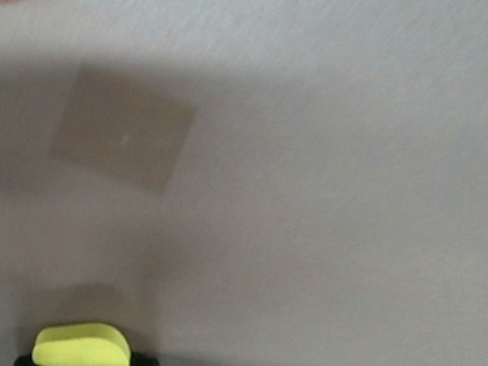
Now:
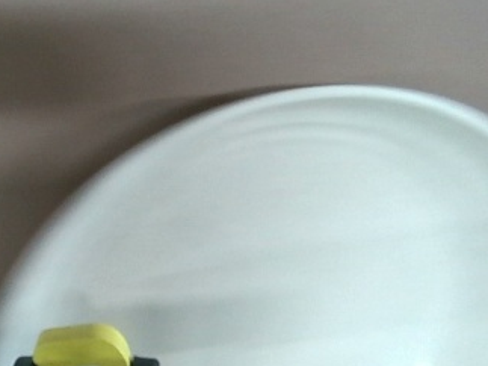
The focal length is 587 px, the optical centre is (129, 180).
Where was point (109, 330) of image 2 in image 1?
moved
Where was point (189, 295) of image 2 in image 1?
out of view
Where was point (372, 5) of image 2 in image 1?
out of view
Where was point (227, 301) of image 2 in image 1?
out of view
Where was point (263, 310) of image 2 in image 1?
out of view
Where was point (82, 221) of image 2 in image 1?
out of view
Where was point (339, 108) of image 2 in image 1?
out of view
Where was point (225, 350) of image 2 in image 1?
out of view
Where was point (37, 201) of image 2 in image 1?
out of view
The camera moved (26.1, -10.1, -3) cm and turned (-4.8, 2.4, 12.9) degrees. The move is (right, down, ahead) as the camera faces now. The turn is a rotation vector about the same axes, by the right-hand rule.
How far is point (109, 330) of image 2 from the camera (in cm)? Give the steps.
In image 1: it moved, so can't triangulate
Depth by eye ≈ 15.0 cm
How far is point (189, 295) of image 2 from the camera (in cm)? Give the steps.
In image 1: out of view, so can't triangulate
Depth by eye ≈ 18.7 cm
